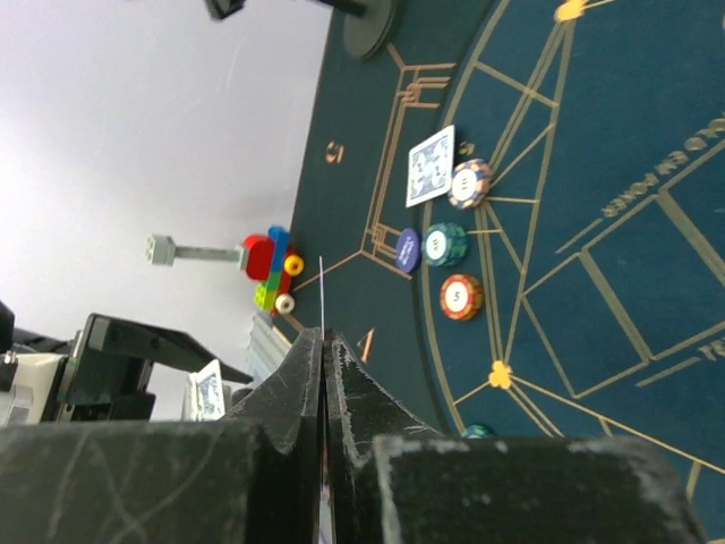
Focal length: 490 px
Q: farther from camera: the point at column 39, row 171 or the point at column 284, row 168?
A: The point at column 284, row 168
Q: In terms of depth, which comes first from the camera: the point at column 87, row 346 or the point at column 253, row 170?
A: The point at column 87, row 346
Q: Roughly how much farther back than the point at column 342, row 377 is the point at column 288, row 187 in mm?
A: About 706 mm
